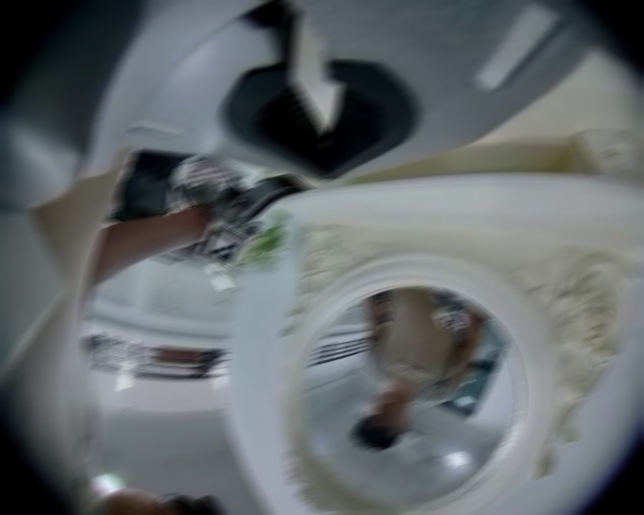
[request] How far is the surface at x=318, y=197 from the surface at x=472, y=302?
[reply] Approx. 0.296 m.
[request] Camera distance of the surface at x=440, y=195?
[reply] Approx. 0.153 m.
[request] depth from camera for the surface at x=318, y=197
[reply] Approx. 0.276 m.
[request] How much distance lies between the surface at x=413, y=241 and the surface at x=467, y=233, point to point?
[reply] Approx. 0.089 m.
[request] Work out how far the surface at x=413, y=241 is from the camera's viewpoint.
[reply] Approx. 0.254 m.
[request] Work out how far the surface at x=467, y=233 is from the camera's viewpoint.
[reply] Approx. 0.189 m.
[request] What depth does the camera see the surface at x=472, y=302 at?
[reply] Approx. 0.167 m.
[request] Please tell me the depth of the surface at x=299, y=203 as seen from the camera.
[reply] Approx. 0.328 m.
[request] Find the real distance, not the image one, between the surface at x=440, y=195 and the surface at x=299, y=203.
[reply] Approx. 0.260 m.
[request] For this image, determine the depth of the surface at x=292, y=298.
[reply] Approx. 0.443 m.
